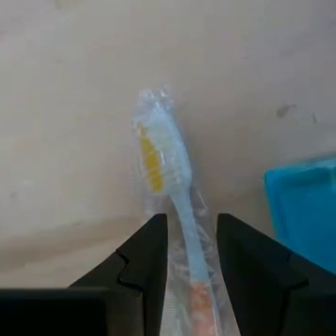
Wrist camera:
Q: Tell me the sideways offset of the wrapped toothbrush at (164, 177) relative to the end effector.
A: 9 mm to the left
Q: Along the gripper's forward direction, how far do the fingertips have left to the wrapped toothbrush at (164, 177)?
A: 7 mm
